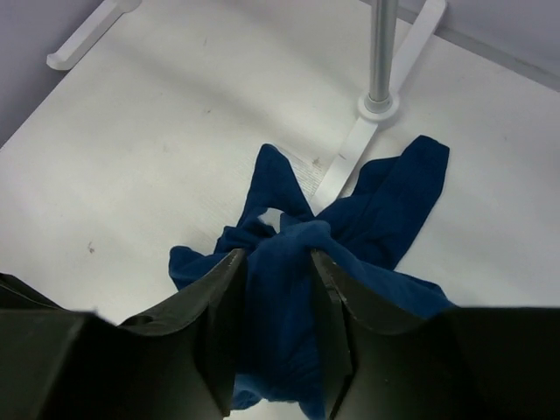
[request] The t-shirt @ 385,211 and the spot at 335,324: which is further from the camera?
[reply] The t-shirt @ 385,211
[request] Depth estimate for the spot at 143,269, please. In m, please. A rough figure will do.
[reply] 0.49 meters
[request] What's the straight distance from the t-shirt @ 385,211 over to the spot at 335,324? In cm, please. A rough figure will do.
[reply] 35 centimeters
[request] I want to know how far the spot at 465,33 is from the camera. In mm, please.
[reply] 494 millimeters
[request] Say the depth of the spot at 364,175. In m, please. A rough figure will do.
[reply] 0.45 meters
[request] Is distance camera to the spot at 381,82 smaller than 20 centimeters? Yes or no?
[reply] No
